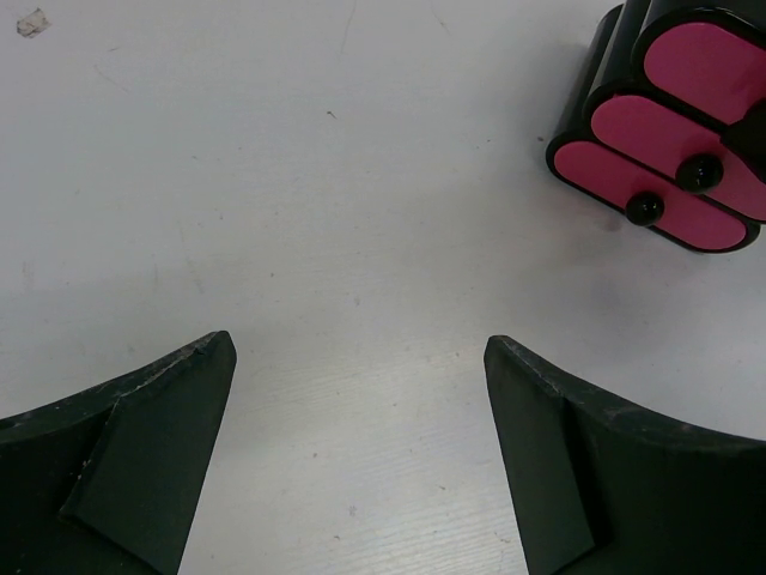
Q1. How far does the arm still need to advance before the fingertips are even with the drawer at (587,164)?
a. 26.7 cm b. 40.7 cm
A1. a

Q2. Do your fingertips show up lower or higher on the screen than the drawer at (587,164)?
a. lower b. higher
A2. a

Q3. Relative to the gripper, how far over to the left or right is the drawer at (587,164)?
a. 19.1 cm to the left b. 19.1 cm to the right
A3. b

